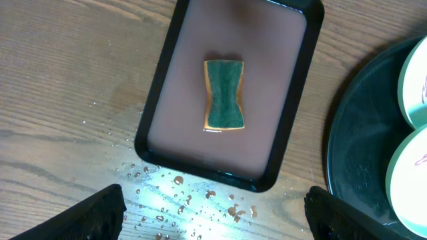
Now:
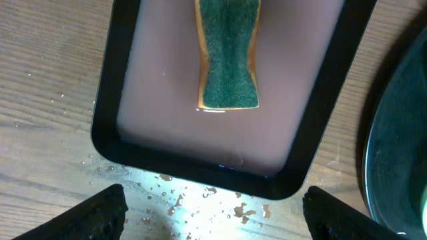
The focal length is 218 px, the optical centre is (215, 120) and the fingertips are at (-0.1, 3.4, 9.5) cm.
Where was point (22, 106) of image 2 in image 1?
[81, 127]
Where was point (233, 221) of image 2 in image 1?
[228, 219]
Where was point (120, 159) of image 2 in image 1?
[150, 161]
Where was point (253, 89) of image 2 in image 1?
[240, 115]
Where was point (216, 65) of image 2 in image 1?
[216, 100]
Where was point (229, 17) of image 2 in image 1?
[225, 72]
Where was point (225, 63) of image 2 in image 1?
[222, 99]
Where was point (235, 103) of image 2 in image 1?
[228, 124]
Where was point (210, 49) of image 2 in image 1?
[213, 90]
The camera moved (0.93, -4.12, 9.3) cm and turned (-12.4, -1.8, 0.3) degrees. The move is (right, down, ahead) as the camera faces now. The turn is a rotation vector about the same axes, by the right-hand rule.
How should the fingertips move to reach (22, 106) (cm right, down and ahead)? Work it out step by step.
In image 1: (81, 127)
Lens distortion: small
Corrected for the turn = (81, 127) rotated by (12.4, 1.8, -0.3) degrees = (88, 80)
Parallax in x = 88 − 22 = 66 px
Pixels from centre = 88 − 215 = -127 px
Depth = (focal length × move right − pixels from centre × move ahead) ÷ parallax = (218 × 0.93 − (-127) × 9.3) ÷ 66 = (202.74 − (-1181.1)) ÷ 66 = 1383.84 ÷ 66 = 21.0 cm
Right of the camera ≈ -18.9 cm
Down from the camera ≈ -1.4 cm
From the fingertips = (right, down, depth) − fingertips = (-18.9, -1.4, 21.0) − (-0.1, 3.4, 9.5) = (-18.8, -4.8, 11.5) cm
Between the fingers? no
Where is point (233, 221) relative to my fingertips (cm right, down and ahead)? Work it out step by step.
In image 1: (228, 219)
Lens distortion: small
Corrected for the turn = (228, 219) rotated by (12.4, 1.8, -0.3) degrees = (234, 167)
Parallax in y = 167 − 221 = -54 px
Pixels from centre = 167 − 120 = 47 px
Depth = (focal length × move down − pixels from centre × move ahead) ÷ parallax = (218 × (-4.12) − 47 × 9.3) ÷ (-54) = (-898.16 − 437.1) ÷ (-54) = -1335.26 ÷ (-54) = 24.7 cm
Right of the camera = (x − centre x) × depth ÷ focal length = (233 − 215) × 24.7 ÷ 218 = 2.0 cm
Down from the camera = (y − centre y) × depth ÷ focal length = (221 − 120) × 24.7 ÷ 218 = 11.4 cm
From the fingertips = (right, down, depth) − fingertips = (2.0, 11.4, 24.7) − (-0.1, 3.4, 9.5) = (2.1, 8.0, 15.2) cm
Between the fingers? no
